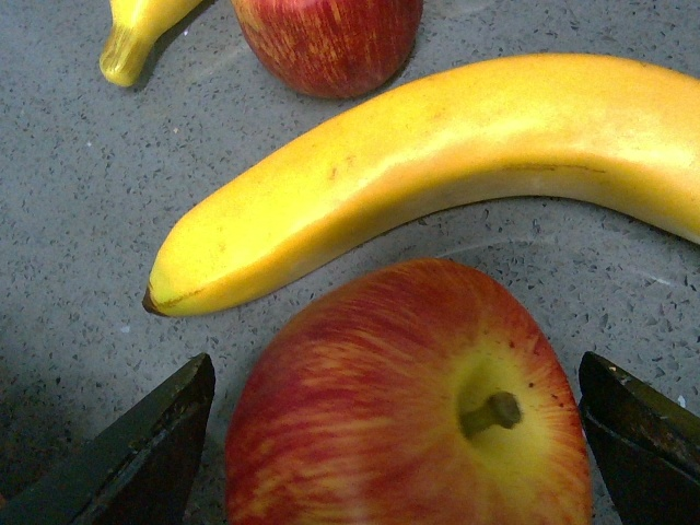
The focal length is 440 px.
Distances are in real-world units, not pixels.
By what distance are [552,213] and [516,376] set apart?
0.081 metres

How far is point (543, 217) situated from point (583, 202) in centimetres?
1.3

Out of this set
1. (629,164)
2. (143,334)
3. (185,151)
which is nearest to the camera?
(629,164)

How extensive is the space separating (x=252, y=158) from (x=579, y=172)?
11.9 centimetres

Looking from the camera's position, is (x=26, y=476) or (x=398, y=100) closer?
(x=398, y=100)

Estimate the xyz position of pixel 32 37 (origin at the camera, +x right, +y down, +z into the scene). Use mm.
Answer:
(-177, -129, 242)

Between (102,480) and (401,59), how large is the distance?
0.154 metres

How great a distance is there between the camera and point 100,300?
0.557ft

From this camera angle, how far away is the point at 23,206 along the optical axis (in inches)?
7.79

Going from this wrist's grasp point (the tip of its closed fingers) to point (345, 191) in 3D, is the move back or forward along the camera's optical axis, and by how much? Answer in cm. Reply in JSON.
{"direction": "forward", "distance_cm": 2.3}

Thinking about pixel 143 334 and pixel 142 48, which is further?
pixel 142 48

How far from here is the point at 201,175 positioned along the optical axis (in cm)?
18.0

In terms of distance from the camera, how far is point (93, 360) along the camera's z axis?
161 millimetres

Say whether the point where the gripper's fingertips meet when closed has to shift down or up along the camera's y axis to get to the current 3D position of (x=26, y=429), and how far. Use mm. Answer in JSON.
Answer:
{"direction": "down", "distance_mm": 37}

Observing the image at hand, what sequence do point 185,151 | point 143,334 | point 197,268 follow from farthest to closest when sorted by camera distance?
point 185,151
point 143,334
point 197,268

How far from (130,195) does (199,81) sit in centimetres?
6.1

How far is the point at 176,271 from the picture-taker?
0.437ft

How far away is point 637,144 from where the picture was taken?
0.110m

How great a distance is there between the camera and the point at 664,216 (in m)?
0.116

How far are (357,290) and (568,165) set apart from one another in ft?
0.236

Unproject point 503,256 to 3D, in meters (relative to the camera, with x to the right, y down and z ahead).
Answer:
(0.050, -0.004, 0.141)

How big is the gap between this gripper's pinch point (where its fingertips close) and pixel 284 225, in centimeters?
5.2

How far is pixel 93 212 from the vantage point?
0.186m

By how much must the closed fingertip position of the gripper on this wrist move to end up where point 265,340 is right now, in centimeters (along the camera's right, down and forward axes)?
(-3.8, 0.3, 4.8)

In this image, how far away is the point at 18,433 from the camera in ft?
0.516

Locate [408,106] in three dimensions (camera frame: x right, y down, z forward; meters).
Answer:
(0.016, -0.045, 0.122)

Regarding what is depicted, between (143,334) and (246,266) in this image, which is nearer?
(246,266)
